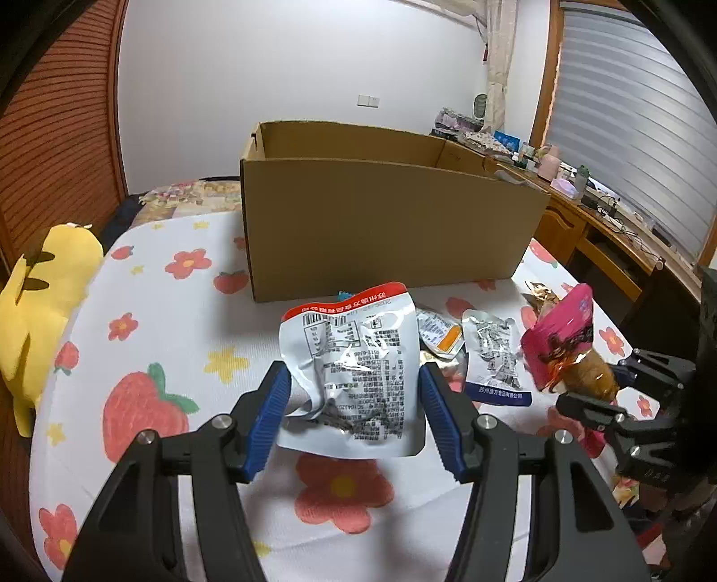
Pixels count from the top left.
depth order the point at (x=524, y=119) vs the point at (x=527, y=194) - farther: the point at (x=524, y=119)
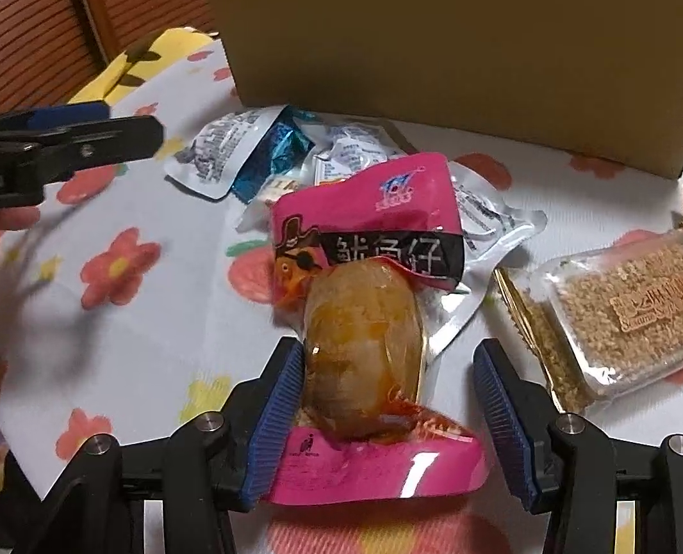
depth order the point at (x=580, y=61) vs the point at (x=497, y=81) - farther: the point at (x=497, y=81)
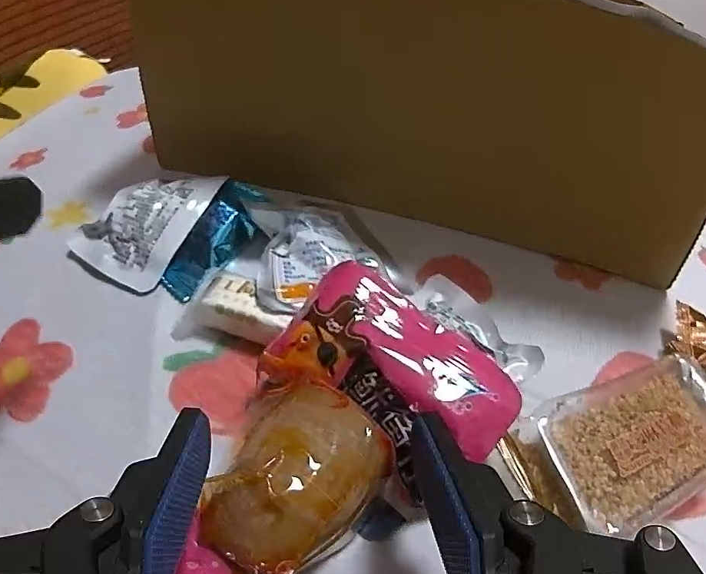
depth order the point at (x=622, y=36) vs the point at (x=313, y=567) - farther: the point at (x=622, y=36)
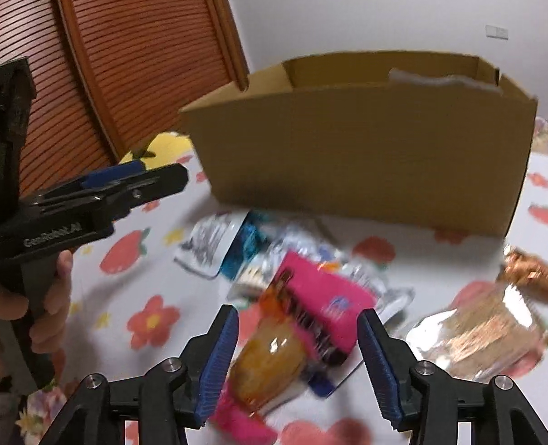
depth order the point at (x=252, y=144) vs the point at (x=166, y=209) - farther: the point at (x=166, y=209)
